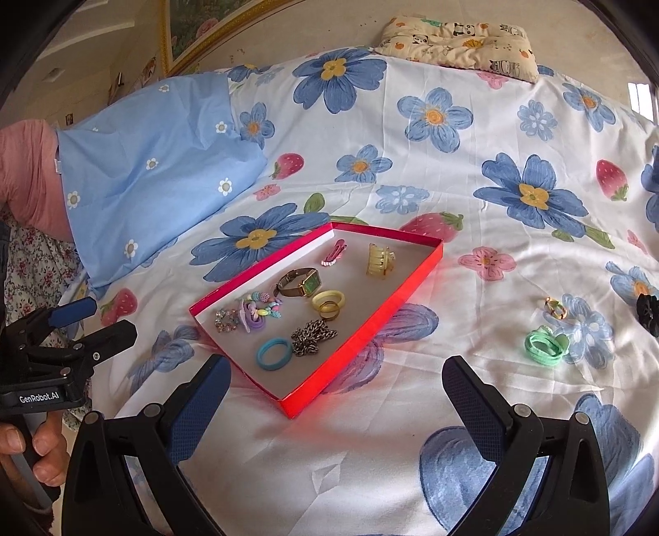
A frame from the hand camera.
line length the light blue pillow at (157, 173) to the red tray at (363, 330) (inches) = 30.7
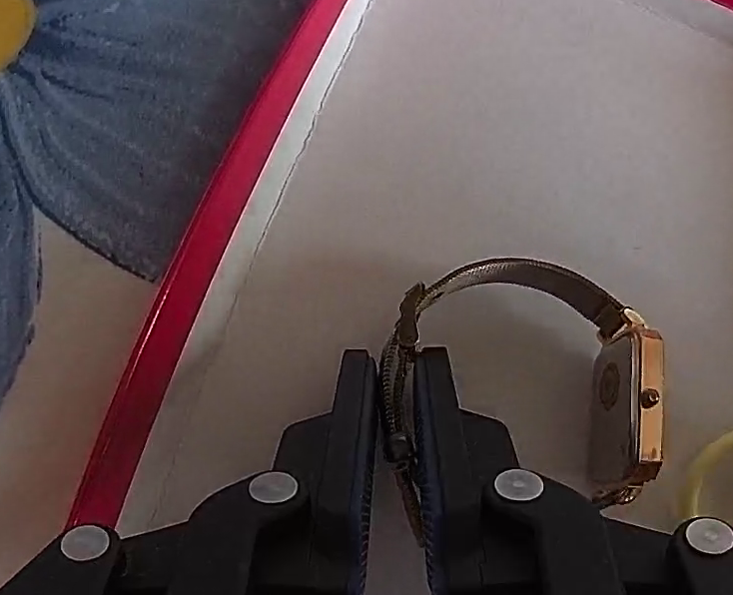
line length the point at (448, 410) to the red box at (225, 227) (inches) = 2.3
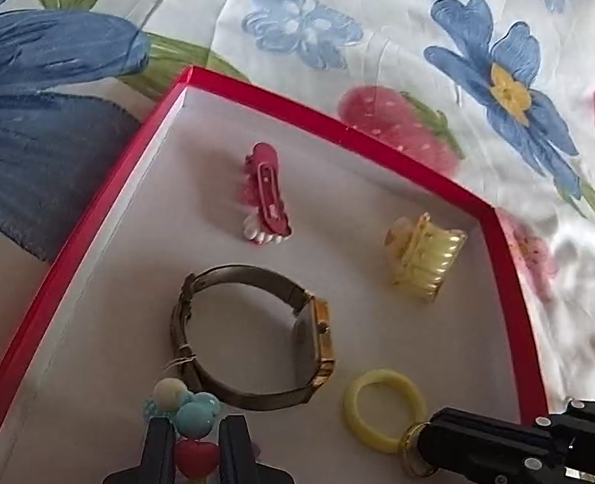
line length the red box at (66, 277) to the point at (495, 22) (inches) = 23.5
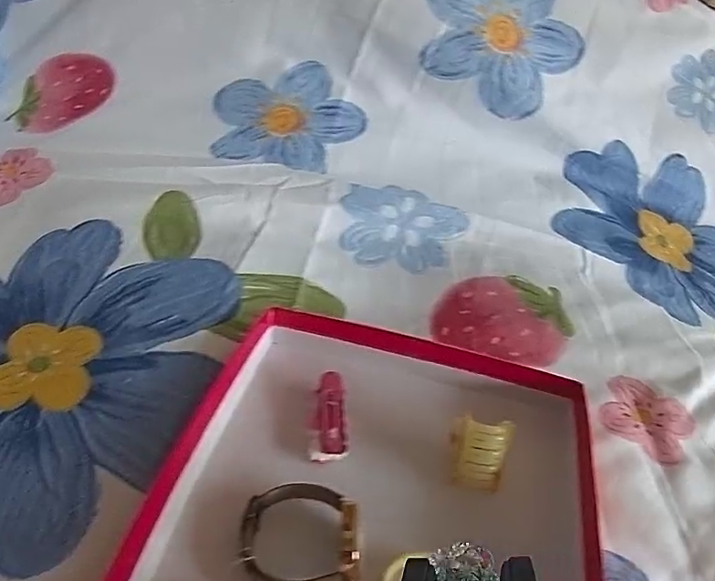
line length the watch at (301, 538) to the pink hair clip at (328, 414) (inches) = 3.1
